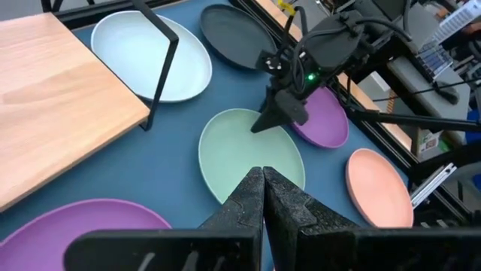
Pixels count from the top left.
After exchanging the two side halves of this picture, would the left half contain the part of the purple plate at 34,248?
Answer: no
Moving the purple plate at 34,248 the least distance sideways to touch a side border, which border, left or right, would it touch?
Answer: left
